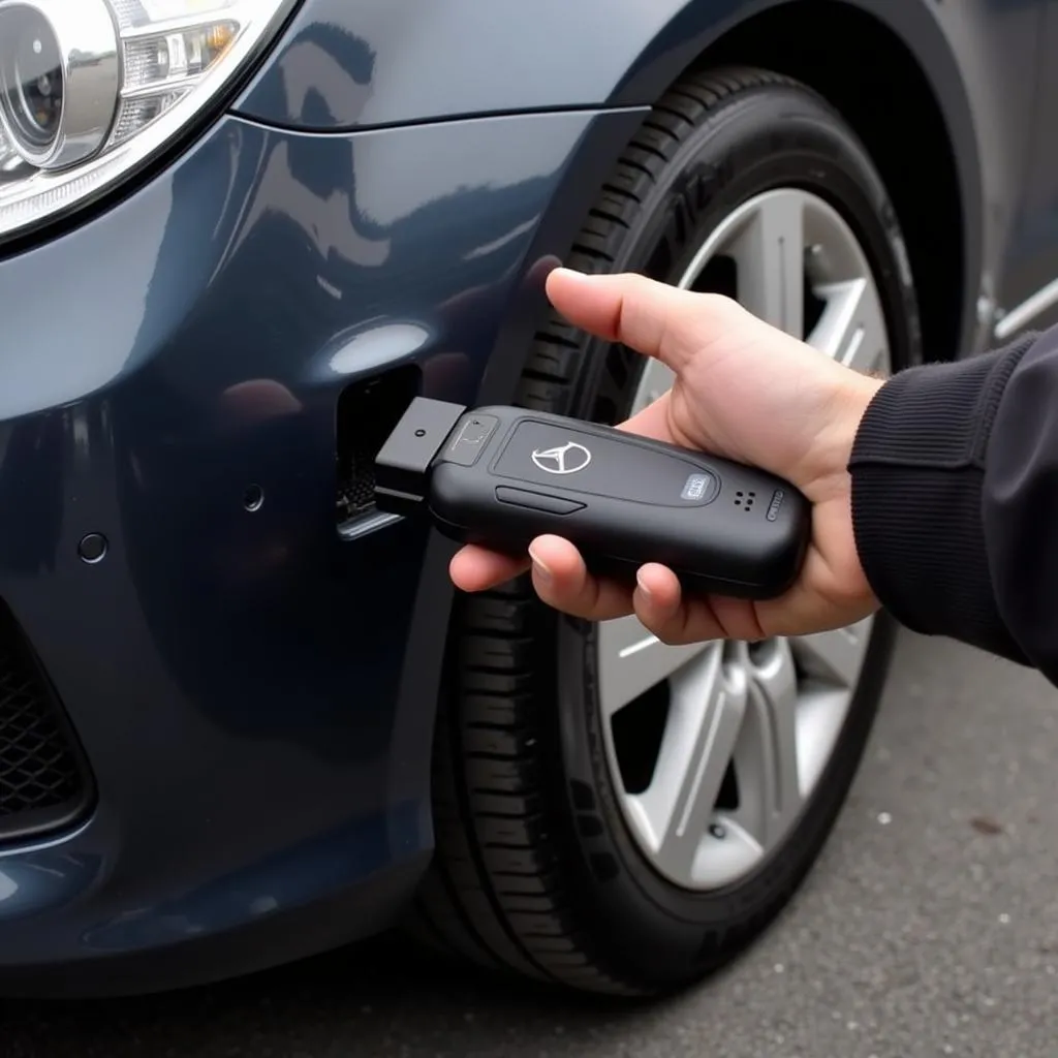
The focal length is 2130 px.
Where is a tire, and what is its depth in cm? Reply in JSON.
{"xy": [537, 659], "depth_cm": 143.6}
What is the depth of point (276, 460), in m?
1.268
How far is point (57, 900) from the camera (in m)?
1.310
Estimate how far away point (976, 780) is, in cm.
199.9
